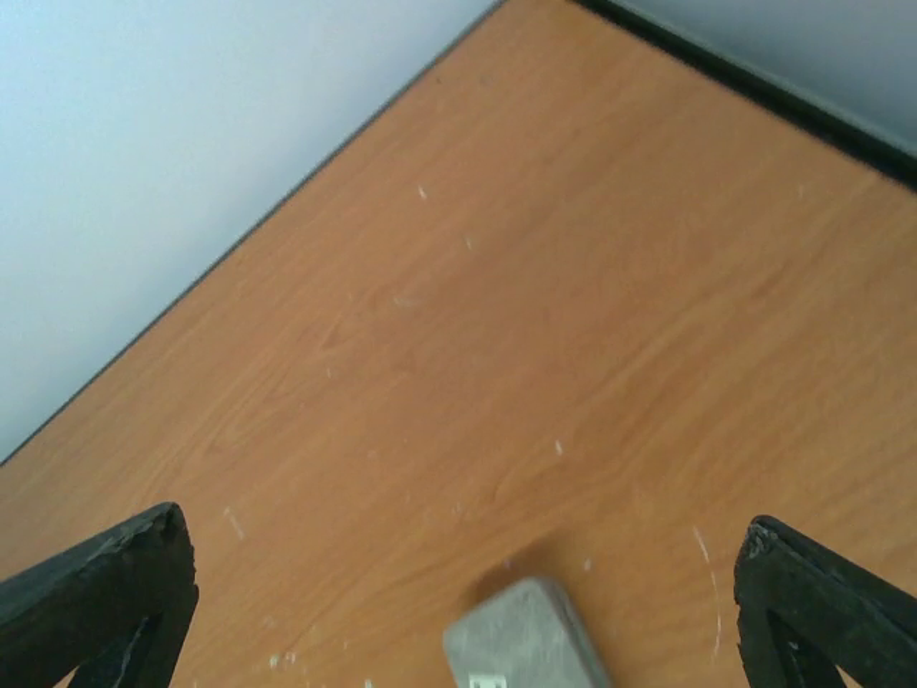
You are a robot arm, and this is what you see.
### What's the approach distance from the fingertips to the grey case near (523, 638)?
4.2 inches

### Test item: indicate whether the grey case near (523, 638) is located left or right of the gripper.
right

### End effector frame, image vertical: up or down toward the grey case near (523, 638)?
down

